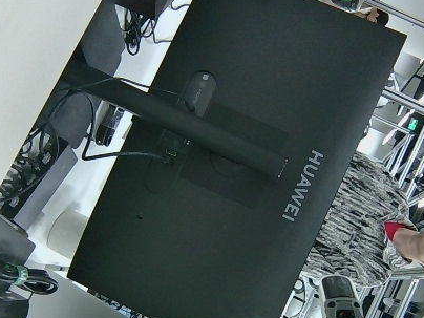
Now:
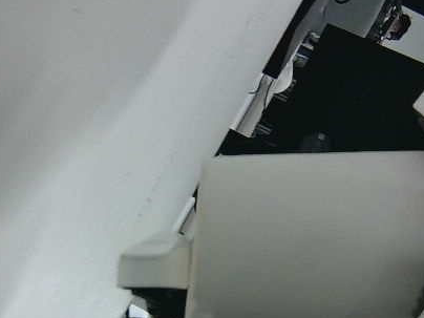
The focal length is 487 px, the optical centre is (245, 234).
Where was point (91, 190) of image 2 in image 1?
out of view
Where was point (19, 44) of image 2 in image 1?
out of view
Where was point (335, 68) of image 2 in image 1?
[220, 8]
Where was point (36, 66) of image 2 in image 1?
out of view
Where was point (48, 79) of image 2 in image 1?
out of view
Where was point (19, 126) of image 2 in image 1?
out of view
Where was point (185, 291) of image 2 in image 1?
out of view
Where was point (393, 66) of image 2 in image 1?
[277, 3]
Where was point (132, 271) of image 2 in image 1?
out of view
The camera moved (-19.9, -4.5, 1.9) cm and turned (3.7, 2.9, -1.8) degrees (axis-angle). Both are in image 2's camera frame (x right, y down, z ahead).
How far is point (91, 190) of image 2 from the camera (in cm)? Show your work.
In image 1: out of view, so can't triangulate
Depth ≈ 25.8 cm
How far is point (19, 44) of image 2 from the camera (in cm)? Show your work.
In image 1: out of view, so can't triangulate
Depth ≈ 15.1 cm
